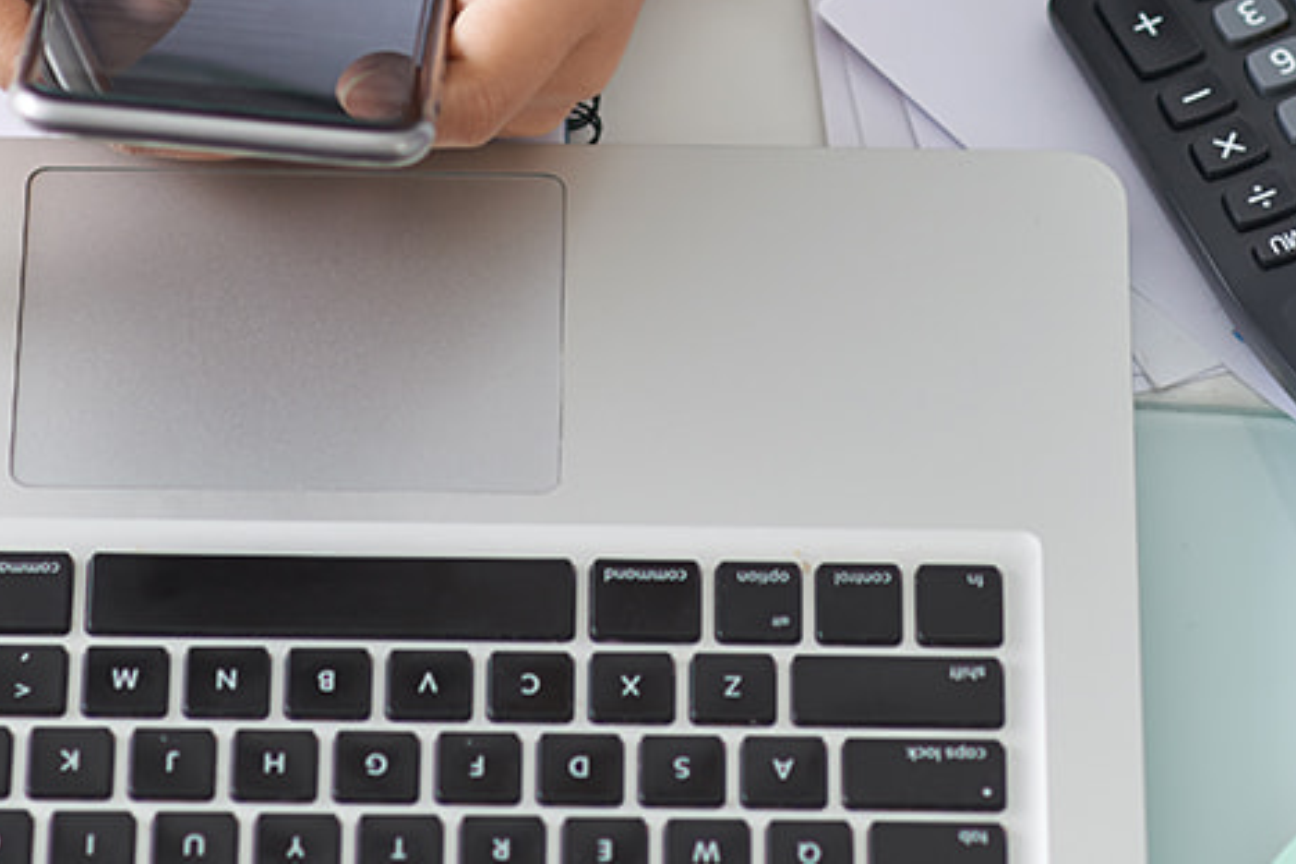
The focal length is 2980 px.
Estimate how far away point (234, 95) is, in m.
0.516
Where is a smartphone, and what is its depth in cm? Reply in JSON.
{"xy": [245, 29], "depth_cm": 53.8}
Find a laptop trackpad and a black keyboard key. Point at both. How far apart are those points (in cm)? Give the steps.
Laptop trackpad: pixel (289, 330), depth ≈ 57.2 cm
Black keyboard key: pixel (333, 599), depth ≈ 55.0 cm
Difference across the image ≈ 4.9 cm
Depth difference = 57.2 − 55.0 = 2.2 cm
Straight-line distance = √(difference across the image² + depth difference²) = √(4.9² + 2.2²) = 5.4 cm
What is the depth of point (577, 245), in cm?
58.3
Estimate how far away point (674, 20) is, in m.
0.640
